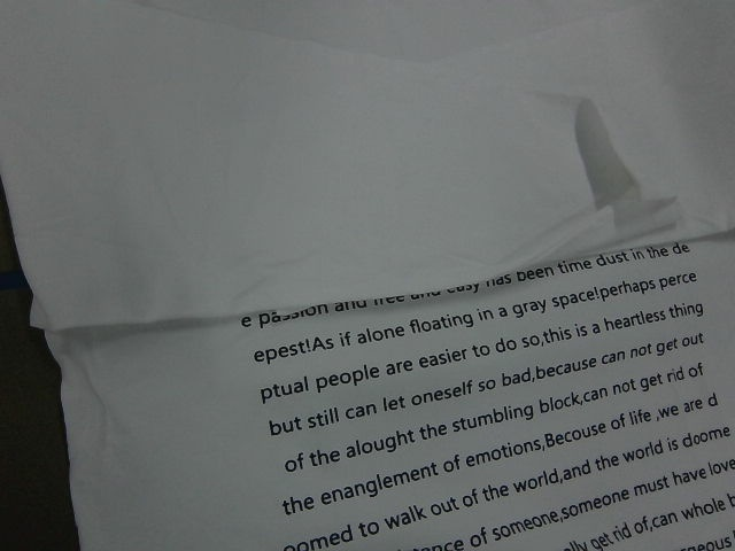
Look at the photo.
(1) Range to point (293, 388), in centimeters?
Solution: 31.8
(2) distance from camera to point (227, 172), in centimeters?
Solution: 33.6
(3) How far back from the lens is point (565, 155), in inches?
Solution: 15.3
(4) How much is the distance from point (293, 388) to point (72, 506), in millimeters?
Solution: 132
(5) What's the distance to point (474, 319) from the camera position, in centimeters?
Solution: 35.0
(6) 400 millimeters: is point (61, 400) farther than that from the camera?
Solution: no
